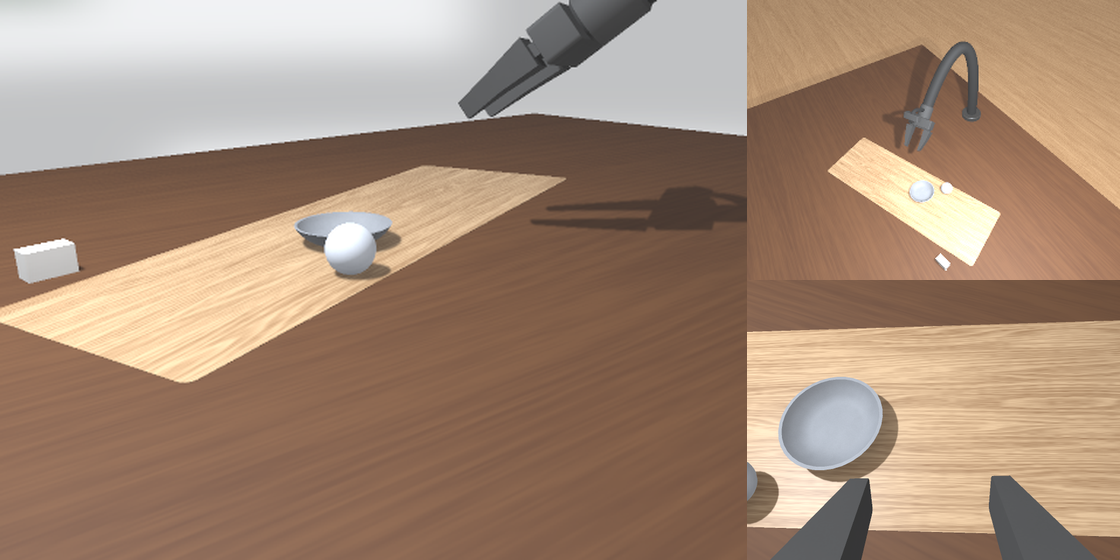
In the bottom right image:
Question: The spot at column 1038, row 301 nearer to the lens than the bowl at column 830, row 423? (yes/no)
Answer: No

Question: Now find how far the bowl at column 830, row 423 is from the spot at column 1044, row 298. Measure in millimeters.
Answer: 277 millimeters

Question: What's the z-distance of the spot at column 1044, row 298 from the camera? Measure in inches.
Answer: 13.3 inches

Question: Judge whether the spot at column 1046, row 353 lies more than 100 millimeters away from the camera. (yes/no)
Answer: Yes

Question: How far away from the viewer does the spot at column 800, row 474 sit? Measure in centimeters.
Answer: 25.6 centimeters

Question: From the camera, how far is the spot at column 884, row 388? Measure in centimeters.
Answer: 29.3 centimeters

